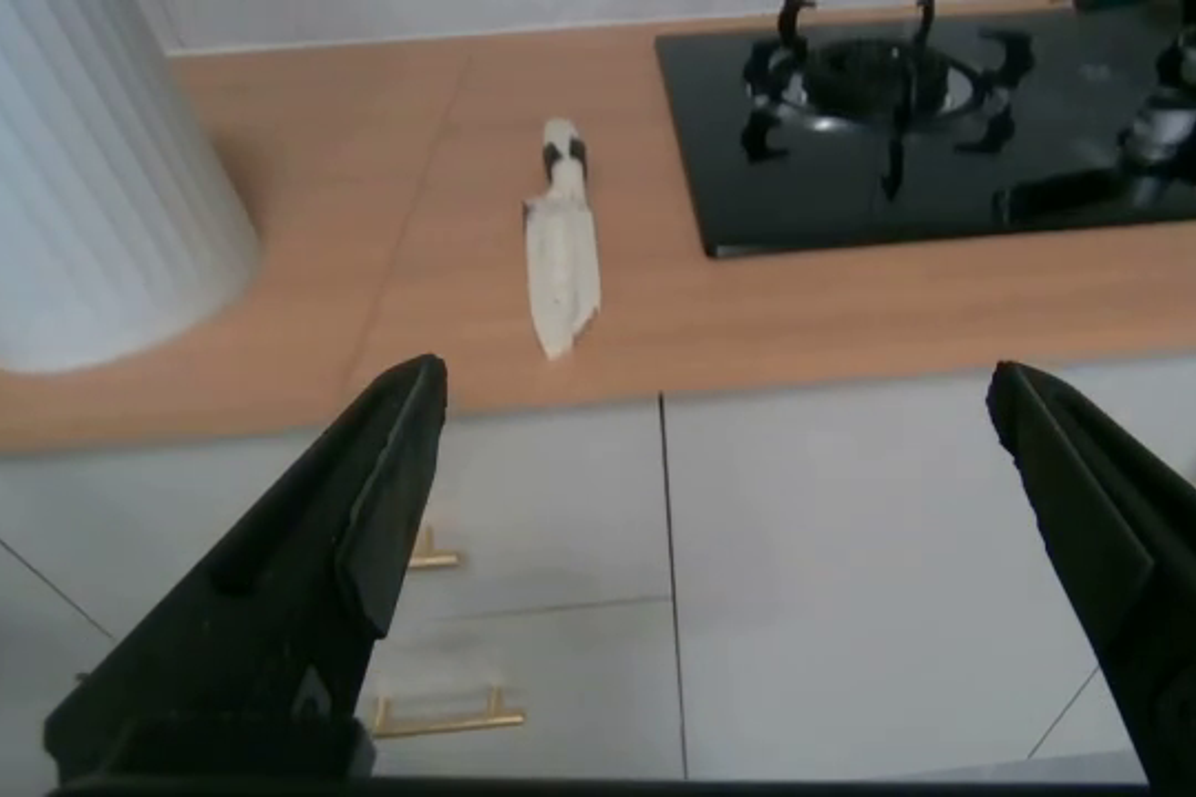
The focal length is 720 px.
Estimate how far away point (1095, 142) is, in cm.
53.1
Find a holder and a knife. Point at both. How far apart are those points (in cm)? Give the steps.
Holder: pixel (87, 189), depth: about 33.8 cm
Knife: pixel (557, 244), depth: about 42.9 cm
Gap in the image plane: about 20.9 cm
Depth gap = 42.9 - 33.8 = 9.1 cm
Distance = sqrt(gap in the image plane^2 + depth gap^2) = sqrt(20.9^2 + 9.1^2) = 22.8 cm
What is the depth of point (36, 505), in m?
0.418
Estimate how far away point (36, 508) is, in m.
0.418
